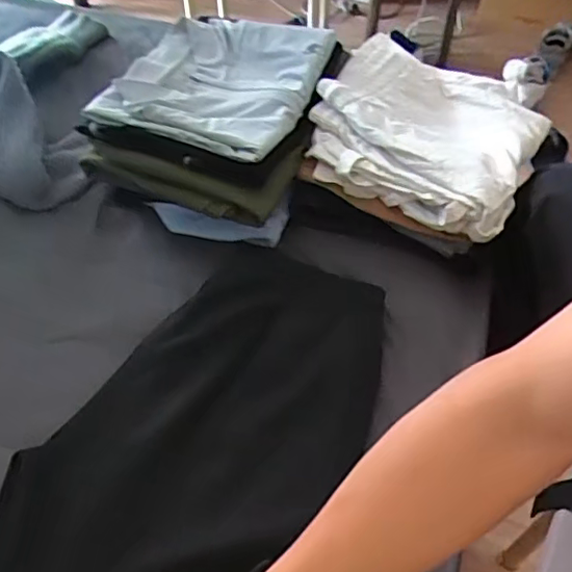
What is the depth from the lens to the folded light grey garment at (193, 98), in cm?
78.0
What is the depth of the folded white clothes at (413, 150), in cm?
77.4
